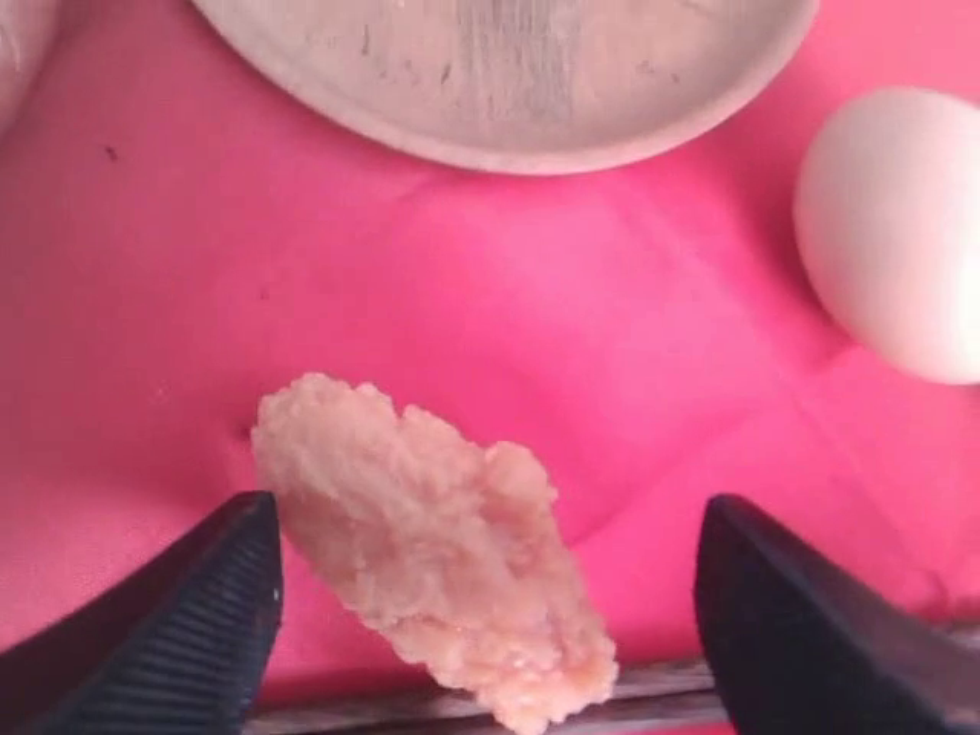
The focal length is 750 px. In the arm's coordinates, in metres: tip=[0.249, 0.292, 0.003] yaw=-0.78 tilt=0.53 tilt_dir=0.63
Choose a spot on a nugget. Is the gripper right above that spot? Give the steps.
Nugget: pixel (431, 553)
Going straight down, the gripper lands at: (497, 549)
Error right in the image ≈ -0.011 m
Error up in the image ≈ 0.001 m
Image right, in the arm's axes = (cos(yaw), sin(yaw)) = (cos(-0.78), sin(-0.78)) = (0.711, -0.703)
Image up, in the arm's axes = (-sin(yaw), cos(yaw)) = (0.703, 0.711)
Move = error right × image right + error up × image up = -0.011 × (0.711, -0.703) + 0.001 × (0.703, 0.711) = (-0.007, 0.008) m
Goal = tip + move = (0.249, 0.292) + (-0.007, 0.008) = (0.242, 0.300) m
Distance to move = √((-0.007)² + 0.008²) = 0.011 m
Lined up (within 0.02 m)? 0.011 < 0.02, so yes
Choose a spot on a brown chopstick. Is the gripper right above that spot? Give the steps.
Brown chopstick: pixel (349, 709)
Going straight down, the gripper lands at: (497, 549)
Error right in the image ≈ -0.022 m
Error up in the image ≈ -0.027 m
Image right, in the arm's axes = (cos(yaw), sin(yaw)) = (cos(-0.78), sin(-0.78)) = (0.711, -0.703)
Image up, in the arm's axes = (-sin(yaw), cos(yaw)) = (0.703, 0.711)
Move = error right × image right + error up × image up = -0.022 × (0.711, -0.703) + (-0.027) × (0.703, 0.711) = (-0.035, -0.004) m
Goal = tip + move = (0.249, 0.292) + (-0.035, -0.004) = (0.214, 0.288) m
Distance to move = √((-0.035)² + (-0.004)²) = 0.035 m
Lined up (within 0.02 m)? 0.035 ≥ 0.02, so no
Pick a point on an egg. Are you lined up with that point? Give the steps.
Egg: pixel (896, 230)
Going straight down, the gripper lands at: (497, 549)
Error right in the image ≈ 0.070 m
Error up in the image ≈ 0.056 m
Image right, in the arm's axes = (cos(yaw), sin(yaw)) = (cos(-0.78), sin(-0.78)) = (0.711, -0.703)
Image up, in the arm's axes = (-sin(yaw), cos(yaw)) = (0.703, 0.711)
Move = error right × image right + error up × image up = 0.070 × (0.711, -0.703) + 0.056 × (0.703, 0.711) = (0.089, -0.009) m
Goal = tip + move = (0.249, 0.292) + (0.089, -0.009) = (0.338, 0.283) m
Distance to move = √(0.089² + (-0.009)²) = 0.089 m
Lined up (within 0.02 m)? 0.089 ≥ 0.02, so no
